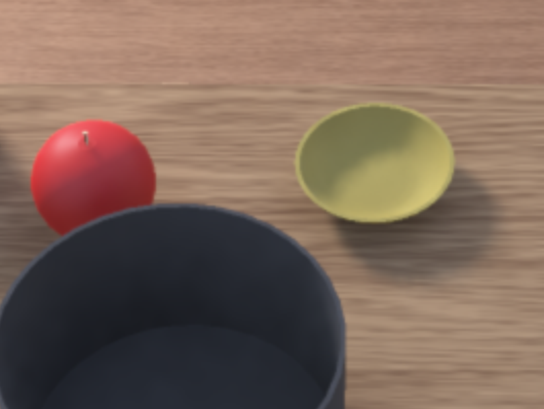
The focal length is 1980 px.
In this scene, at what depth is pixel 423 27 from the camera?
2.37 metres

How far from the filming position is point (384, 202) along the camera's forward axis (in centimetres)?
130.1

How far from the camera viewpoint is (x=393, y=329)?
1.24m

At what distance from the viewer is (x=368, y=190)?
51.52 inches

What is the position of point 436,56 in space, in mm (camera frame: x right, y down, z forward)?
(192, -172, 2334)

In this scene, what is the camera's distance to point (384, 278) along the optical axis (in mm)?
1265

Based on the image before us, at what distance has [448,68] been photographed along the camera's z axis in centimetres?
232.0

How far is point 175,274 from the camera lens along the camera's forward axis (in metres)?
1.21

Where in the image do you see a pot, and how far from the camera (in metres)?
(146, 401), 1.206 metres

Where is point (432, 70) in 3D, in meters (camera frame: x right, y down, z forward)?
(0.186, -0.155, 2.320)

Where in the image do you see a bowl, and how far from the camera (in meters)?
(374, 163), 1.323 meters

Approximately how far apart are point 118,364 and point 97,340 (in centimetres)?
2.0

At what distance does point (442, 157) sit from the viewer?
4.292ft
